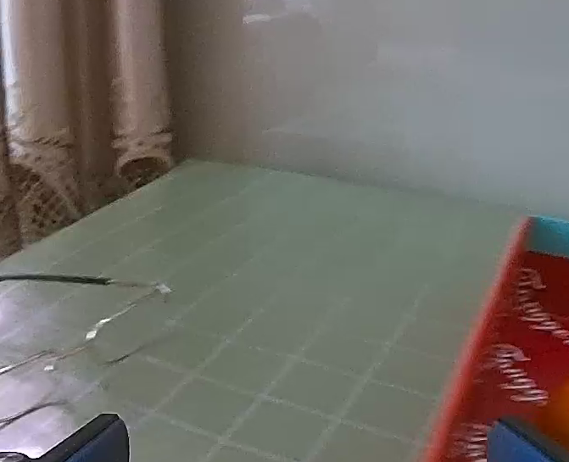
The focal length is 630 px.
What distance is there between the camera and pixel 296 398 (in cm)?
28.2

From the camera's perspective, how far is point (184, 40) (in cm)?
64.8

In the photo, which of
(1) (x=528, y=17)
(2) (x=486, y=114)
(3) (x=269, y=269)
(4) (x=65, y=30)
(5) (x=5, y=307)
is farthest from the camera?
(4) (x=65, y=30)

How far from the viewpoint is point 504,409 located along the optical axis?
0.268 metres

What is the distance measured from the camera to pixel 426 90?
54.7cm

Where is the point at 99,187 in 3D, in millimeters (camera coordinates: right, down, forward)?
(-196, -47, 654)

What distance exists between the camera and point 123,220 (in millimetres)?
483

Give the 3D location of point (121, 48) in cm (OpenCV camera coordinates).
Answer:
(-16.1, -18.1, 59.6)

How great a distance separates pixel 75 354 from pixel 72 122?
0.366 metres

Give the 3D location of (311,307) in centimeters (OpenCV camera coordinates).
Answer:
(1.5, 4.4, 36.1)

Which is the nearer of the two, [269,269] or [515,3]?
[269,269]

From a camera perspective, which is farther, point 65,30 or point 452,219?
point 65,30

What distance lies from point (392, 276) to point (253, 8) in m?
0.336

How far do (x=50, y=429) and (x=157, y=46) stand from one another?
17.56 inches

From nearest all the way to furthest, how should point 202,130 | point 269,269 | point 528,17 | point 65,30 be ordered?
1. point 269,269
2. point 528,17
3. point 65,30
4. point 202,130

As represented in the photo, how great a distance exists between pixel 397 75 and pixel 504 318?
312 millimetres

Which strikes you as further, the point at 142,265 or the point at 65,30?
the point at 65,30

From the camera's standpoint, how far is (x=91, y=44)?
23.96 inches

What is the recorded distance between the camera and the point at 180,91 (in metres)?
0.670

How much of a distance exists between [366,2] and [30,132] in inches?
13.35

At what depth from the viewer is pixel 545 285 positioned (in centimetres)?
33.9

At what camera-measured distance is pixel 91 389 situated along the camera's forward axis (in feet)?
0.938

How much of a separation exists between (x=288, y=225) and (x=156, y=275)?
0.391 ft
